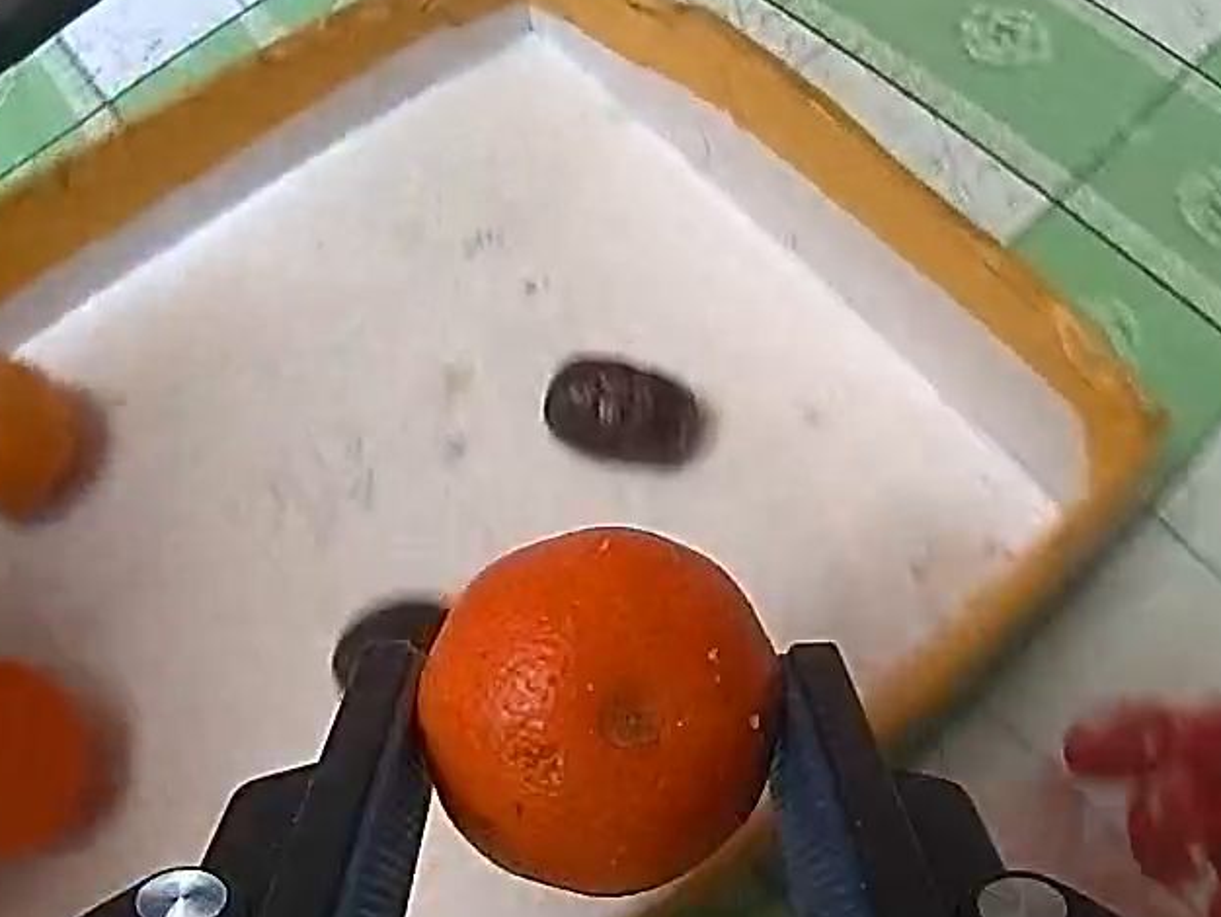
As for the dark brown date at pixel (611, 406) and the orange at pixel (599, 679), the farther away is the dark brown date.
